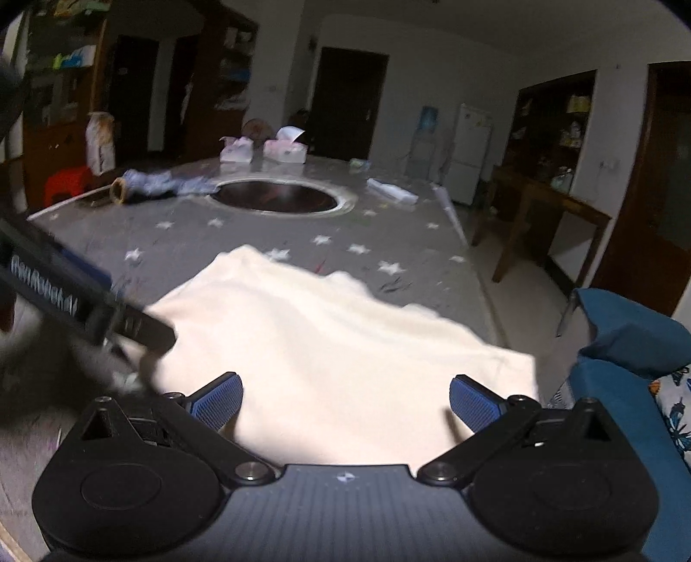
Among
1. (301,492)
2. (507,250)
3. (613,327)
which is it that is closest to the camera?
(301,492)

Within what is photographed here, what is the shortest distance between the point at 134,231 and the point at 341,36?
5126 mm

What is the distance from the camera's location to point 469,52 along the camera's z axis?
3441 millimetres

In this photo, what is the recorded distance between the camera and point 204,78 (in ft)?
9.499

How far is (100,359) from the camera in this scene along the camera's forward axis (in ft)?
0.537

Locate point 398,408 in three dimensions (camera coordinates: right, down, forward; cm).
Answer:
(2.7, 5.6, 15.8)

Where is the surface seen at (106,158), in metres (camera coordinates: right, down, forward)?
(-1.688, -0.994, 1.634)

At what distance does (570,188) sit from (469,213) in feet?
6.055

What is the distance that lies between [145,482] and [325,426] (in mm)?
97

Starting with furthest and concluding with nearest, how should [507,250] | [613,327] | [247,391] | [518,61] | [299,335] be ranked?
[518,61]
[507,250]
[613,327]
[299,335]
[247,391]

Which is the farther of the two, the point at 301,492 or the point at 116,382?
the point at 116,382

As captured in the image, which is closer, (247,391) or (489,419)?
(489,419)

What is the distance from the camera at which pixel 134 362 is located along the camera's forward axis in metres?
0.158

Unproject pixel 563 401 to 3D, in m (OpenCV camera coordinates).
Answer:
(0.696, 0.325, 0.812)

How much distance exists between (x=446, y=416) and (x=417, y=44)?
17.143ft

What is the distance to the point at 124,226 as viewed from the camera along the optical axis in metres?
0.337

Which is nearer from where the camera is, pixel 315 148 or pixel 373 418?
pixel 373 418

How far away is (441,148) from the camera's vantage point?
13.974 feet

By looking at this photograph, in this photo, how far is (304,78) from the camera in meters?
3.873

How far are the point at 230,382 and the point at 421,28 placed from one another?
534.1 centimetres

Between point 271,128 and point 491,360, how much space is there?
14.428ft

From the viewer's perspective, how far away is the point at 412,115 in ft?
13.598

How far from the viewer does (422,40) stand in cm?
350.7
